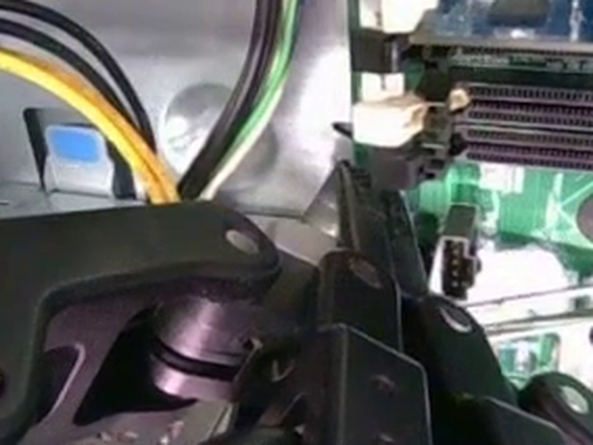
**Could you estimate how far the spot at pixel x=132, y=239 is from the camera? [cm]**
around 10.0 centimeters

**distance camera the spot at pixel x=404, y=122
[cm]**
around 13.9 centimeters

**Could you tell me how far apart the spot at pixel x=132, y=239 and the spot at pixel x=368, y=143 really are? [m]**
around 0.055 meters

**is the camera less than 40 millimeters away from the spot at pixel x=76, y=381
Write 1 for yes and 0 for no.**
0

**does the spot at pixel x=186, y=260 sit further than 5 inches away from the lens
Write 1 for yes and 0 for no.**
0

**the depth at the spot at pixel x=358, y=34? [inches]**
around 5.2 inches

